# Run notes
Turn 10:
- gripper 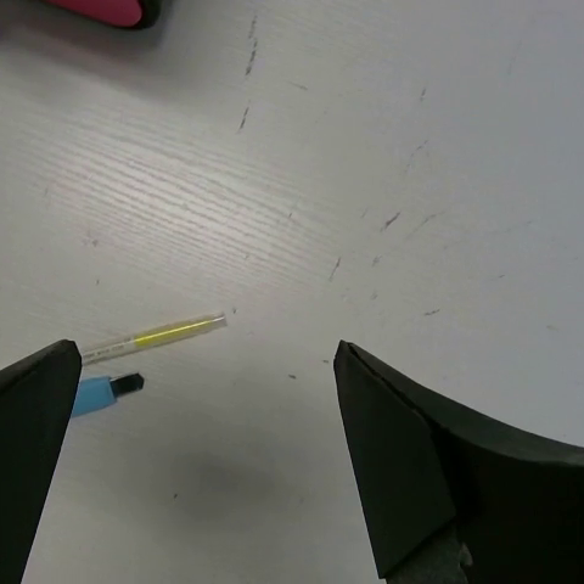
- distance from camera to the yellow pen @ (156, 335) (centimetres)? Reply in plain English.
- Around 27.8 centimetres.
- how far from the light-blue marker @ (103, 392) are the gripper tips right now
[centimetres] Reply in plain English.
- Estimated at 14.5 centimetres.
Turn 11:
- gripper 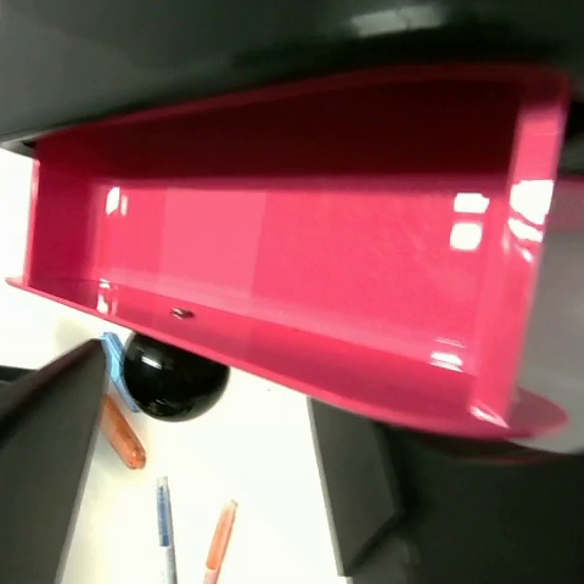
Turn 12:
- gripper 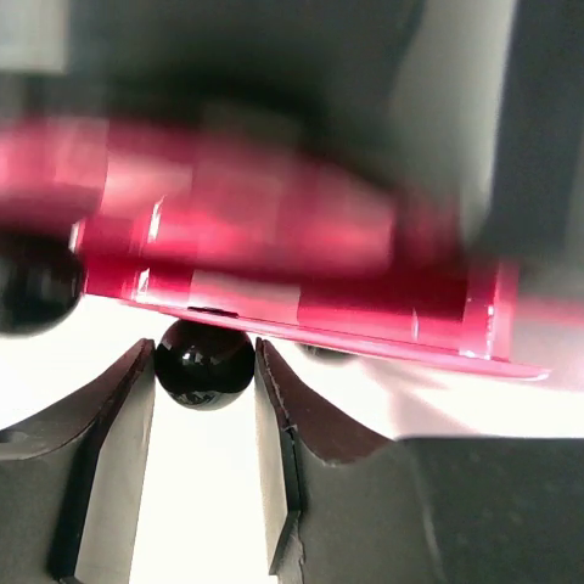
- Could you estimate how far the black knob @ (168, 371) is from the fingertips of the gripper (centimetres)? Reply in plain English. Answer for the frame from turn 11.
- The gap is 3.0 centimetres.
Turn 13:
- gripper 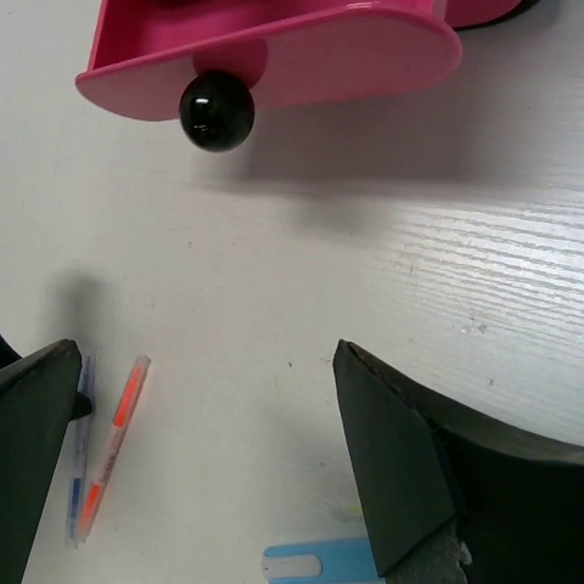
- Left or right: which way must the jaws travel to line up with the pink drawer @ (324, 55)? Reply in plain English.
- Going by the photo, right.
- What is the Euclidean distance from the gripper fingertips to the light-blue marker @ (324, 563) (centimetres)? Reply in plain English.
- About 14.4 centimetres straight-line.
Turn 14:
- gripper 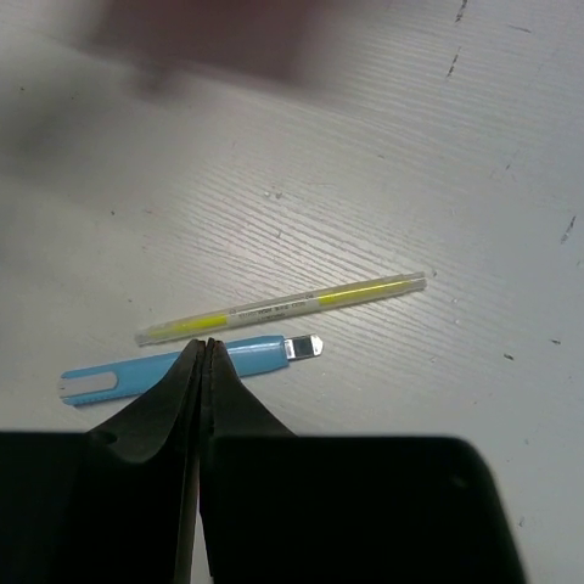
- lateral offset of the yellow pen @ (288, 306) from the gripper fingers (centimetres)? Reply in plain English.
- Roughly 3.8 centimetres to the right.
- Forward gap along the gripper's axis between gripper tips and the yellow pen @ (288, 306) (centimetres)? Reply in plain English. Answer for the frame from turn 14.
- About 7.0 centimetres, forward only.
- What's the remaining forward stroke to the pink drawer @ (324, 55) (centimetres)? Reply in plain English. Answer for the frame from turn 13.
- Something like 8.5 centimetres.
